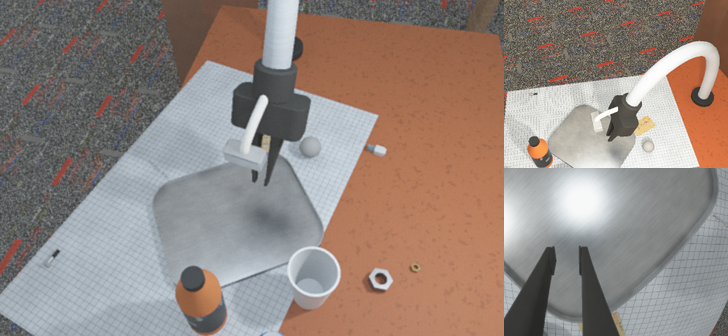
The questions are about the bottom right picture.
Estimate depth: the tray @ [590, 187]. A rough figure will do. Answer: roughly 136 millimeters
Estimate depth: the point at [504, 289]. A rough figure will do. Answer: roughly 150 millimeters
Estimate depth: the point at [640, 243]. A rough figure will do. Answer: roughly 165 millimeters
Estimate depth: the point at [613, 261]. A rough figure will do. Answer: roughly 164 millimeters
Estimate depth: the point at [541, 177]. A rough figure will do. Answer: roughly 122 millimeters
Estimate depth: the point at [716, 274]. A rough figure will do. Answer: roughly 219 millimeters
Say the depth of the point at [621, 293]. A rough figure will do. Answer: roughly 179 millimeters
